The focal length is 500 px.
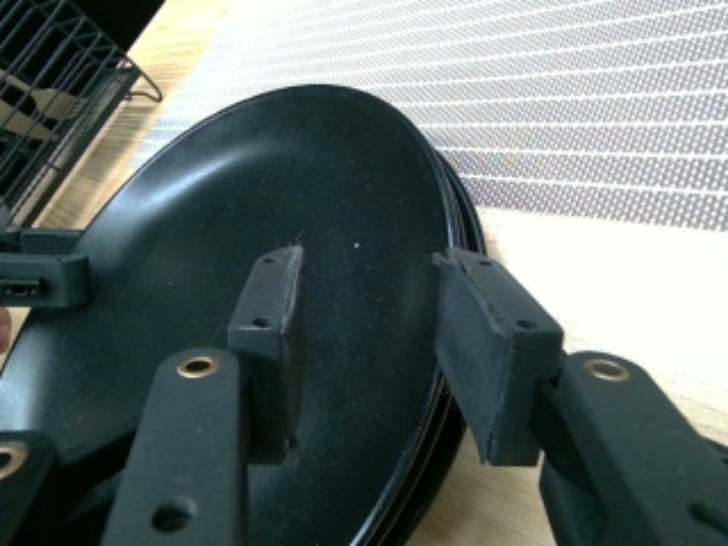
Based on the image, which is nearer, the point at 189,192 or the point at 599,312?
the point at 599,312

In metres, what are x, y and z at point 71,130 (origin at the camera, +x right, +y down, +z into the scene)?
(-0.234, -0.114, 0.379)

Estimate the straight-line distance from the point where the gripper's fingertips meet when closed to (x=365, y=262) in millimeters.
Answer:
65

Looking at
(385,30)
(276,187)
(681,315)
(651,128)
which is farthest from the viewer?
(385,30)

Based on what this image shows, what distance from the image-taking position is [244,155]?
0.774ft

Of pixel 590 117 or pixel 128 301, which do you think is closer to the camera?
pixel 590 117

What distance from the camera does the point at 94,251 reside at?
243mm

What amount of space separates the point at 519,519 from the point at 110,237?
0.221 meters

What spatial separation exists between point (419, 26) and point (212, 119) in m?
0.119

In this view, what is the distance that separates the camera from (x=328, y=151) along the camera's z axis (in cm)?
20.5

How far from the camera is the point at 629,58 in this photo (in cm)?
18.4

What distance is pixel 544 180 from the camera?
0.582ft

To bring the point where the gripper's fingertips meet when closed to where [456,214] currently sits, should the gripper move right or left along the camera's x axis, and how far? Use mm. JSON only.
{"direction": "right", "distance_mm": 22}

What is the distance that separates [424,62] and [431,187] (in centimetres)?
12.3

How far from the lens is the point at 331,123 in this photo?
0.203 metres

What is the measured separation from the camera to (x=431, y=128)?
21.9 centimetres

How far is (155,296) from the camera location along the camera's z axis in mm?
231

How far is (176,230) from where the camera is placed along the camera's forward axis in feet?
0.791

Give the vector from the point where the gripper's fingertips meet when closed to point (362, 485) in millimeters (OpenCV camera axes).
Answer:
(-2, 52, 23)

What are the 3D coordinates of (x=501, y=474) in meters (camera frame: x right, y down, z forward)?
(0.038, 0.056, 0.139)

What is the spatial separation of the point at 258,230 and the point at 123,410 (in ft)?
0.321

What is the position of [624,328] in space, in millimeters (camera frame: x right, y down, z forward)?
(72, 16, 142)

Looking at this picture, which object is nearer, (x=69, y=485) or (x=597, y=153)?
(x=69, y=485)

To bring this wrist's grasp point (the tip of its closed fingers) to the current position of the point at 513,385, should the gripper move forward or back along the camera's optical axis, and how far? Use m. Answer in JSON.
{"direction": "back", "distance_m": 0.038}

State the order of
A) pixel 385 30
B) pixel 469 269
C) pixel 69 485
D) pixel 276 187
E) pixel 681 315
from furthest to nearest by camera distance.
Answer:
1. pixel 385 30
2. pixel 276 187
3. pixel 681 315
4. pixel 469 269
5. pixel 69 485

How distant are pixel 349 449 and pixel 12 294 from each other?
0.572 ft

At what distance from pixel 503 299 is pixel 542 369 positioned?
13 millimetres
